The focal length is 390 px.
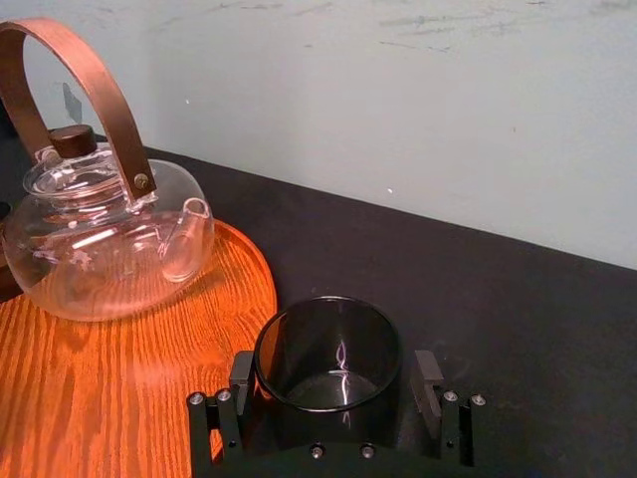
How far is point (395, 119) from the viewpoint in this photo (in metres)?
0.353

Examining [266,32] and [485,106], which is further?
[266,32]

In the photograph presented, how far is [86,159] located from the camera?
0.270 metres

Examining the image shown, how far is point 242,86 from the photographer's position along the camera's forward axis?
445mm

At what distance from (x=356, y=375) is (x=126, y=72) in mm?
570

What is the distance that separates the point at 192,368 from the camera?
244 millimetres

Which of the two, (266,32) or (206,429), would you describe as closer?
(206,429)

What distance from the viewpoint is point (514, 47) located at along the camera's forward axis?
27.1 centimetres

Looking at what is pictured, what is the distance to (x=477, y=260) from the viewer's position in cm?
31.6

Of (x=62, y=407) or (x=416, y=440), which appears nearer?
(x=416, y=440)

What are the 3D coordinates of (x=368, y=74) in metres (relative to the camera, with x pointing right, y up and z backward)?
(0.043, 0.152, -0.346)

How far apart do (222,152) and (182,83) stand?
100 millimetres

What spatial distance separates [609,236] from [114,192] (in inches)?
14.15

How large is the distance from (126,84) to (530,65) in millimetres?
554

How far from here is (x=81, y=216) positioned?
25.3 cm

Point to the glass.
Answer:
[328, 361]

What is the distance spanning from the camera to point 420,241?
13.66 inches

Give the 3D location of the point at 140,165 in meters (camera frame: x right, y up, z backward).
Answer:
(-0.114, 0.050, -0.247)
